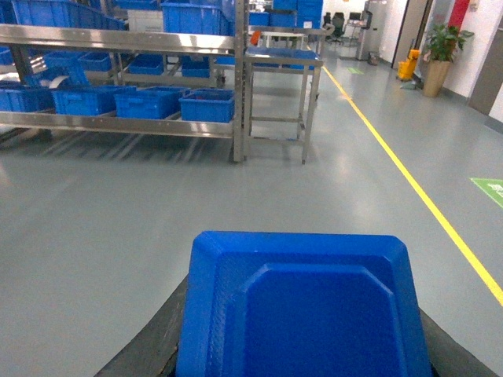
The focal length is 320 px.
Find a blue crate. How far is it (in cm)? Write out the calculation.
Pixel: (20, 100)
Edges: (27, 88), (27, 111)
Span in the image = 111 - 88 = 23 px
Real span ≈ 15.9 cm
Depth = focal length · real span / span in the image = 320 · 15.9 / 23 = 221.2 cm
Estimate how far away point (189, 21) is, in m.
1.897
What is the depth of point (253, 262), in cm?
6.4
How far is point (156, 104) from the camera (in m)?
2.217
